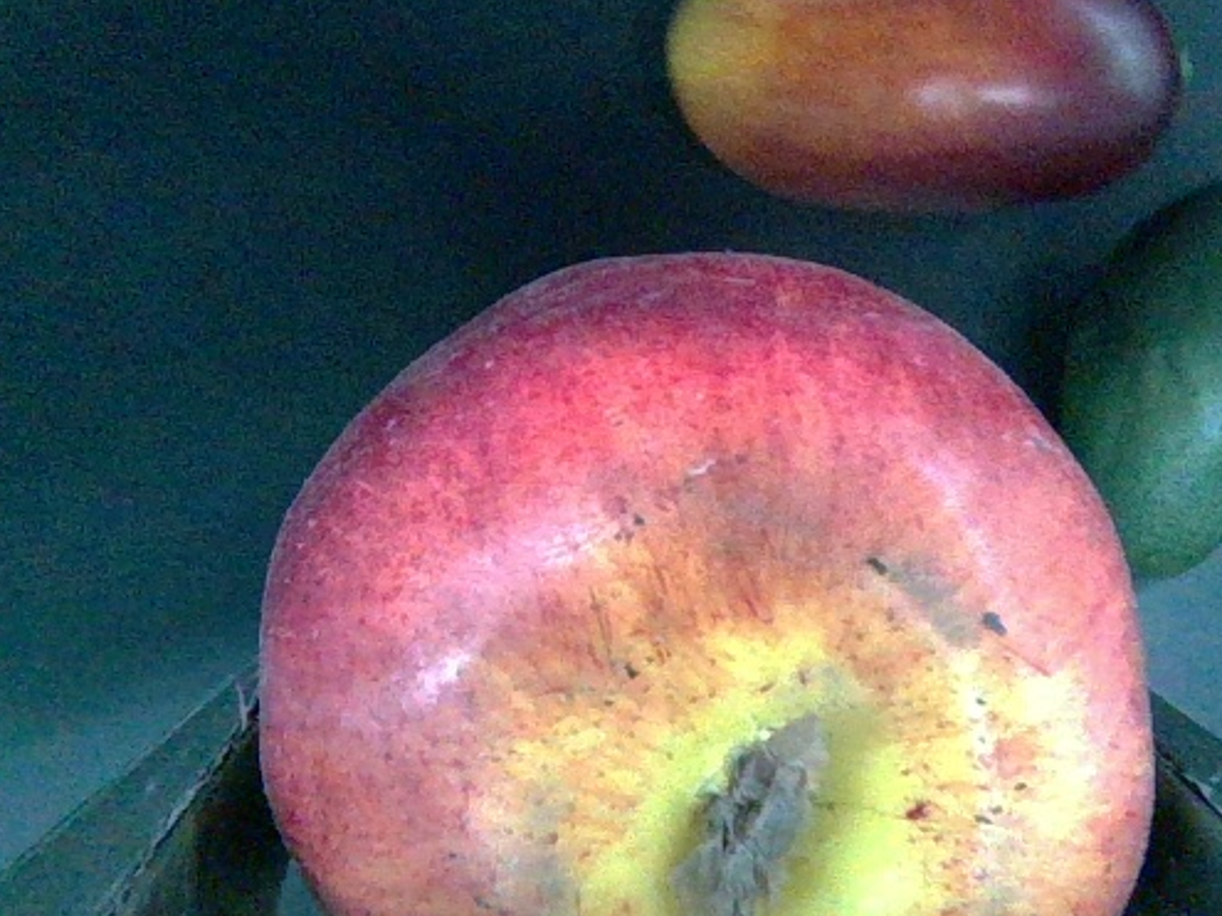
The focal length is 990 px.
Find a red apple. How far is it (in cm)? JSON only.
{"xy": [712, 665], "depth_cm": 6.5}
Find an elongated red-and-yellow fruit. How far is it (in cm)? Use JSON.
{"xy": [931, 67], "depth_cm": 22.0}
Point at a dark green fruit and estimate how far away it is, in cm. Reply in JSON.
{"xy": [1215, 356], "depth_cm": 21.3}
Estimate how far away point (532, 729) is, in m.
0.064
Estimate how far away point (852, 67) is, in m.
0.225
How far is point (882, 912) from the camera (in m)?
0.068
